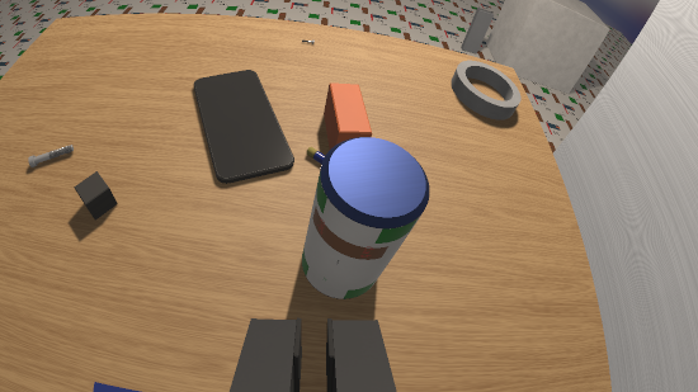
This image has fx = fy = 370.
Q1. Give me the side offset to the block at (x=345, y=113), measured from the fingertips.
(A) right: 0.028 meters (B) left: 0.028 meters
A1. (A) right: 0.028 meters

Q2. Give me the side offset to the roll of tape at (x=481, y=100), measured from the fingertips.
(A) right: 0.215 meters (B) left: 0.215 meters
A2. (A) right: 0.215 meters

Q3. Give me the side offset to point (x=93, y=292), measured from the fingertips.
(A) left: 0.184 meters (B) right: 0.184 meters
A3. (A) left: 0.184 meters

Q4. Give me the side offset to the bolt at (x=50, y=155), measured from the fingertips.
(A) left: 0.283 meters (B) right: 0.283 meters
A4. (A) left: 0.283 meters

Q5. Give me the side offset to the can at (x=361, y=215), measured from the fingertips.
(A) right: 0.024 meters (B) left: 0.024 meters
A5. (A) right: 0.024 meters

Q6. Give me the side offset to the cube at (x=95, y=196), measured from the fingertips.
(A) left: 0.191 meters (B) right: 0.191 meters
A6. (A) left: 0.191 meters

